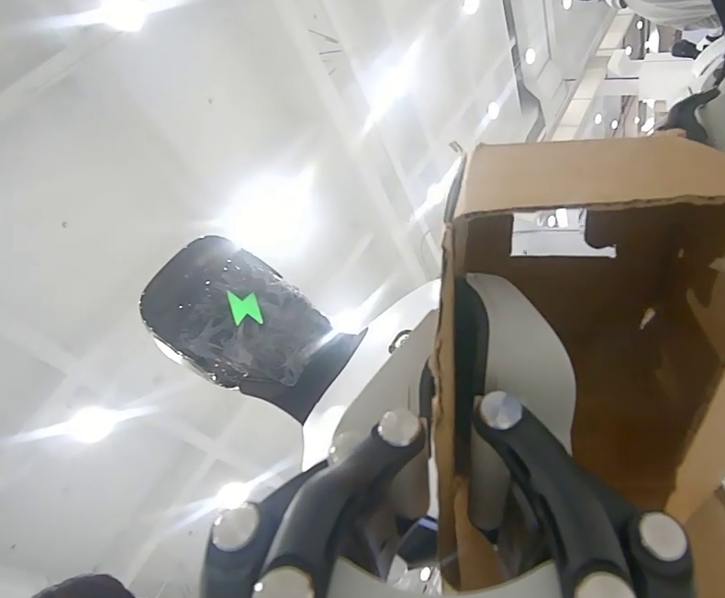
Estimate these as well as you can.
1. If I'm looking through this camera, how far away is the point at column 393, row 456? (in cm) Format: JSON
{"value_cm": 8.1}
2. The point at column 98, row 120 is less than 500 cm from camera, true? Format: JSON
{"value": true}
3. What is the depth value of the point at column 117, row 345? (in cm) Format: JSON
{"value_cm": 379.6}
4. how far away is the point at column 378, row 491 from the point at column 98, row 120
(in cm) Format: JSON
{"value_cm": 399.6}
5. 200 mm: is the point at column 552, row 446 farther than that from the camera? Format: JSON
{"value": false}
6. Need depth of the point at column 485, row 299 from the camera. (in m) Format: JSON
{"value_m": 0.103}
